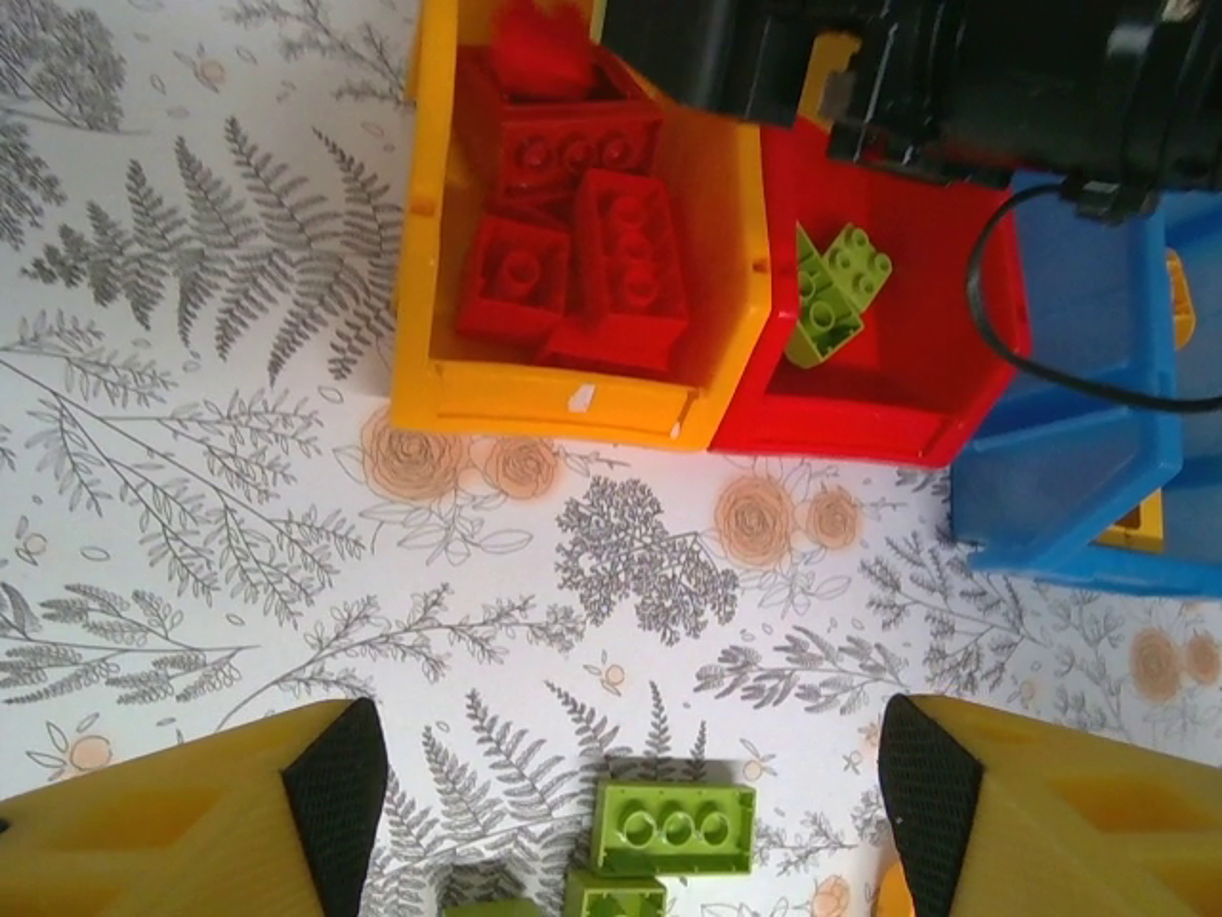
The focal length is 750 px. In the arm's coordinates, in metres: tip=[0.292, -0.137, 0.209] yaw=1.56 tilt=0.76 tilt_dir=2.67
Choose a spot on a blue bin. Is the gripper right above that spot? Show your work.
Blue bin: pixel (1058, 463)
Where the gripper would land: (423, 663)
Error right in the image ≈ 0.240 m
Error up in the image ≈ 0.073 m
Image right, in the arm's axes = (cos(yaw), sin(yaw)) = (cos(1.56), sin(1.56)) = (0.011, 1.000)
Image up, in the arm's axes = (-sin(yaw), cos(yaw)) = (-1.000, 0.011)
Move = error right · image right + error up · image up = 0.240 · (0.011, 1.000) + 0.073 · (-1.000, 0.011) = (-0.070, 0.241) m
Target = tip + move = (0.292, -0.137) + (-0.070, 0.241) = (0.222, 0.104) m
Length of the move = √((-0.070)² + 0.241²) = 0.251 m
Lined up (within 0.02 m)? 0.251 ≥ 0.02, so no
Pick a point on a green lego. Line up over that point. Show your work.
Green lego: pixel (655, 830)
Where the gripper would land: (423, 663)
Error right in the image ≈ 0.086 m
Error up in the image ≈ -0.063 m
Image right, in the arm's axes = (cos(yaw), sin(yaw)) = (cos(1.56), sin(1.56)) = (0.011, 1.000)
Image up, in the arm's axes = (-sin(yaw), cos(yaw)) = (-1.000, 0.011)
Move = error right · image right + error up · image up = 0.086 · (0.011, 1.000) + (-0.063) · (-1.000, 0.011) = (0.064, 0.085) m
Target = tip + move = (0.292, -0.137) + (0.064, 0.085) = (0.356, -0.052) m
Length of the move = √(0.064² + 0.085²) = 0.106 m
Already lined up (within 0.02 m)? 0.106 ≥ 0.02, so no
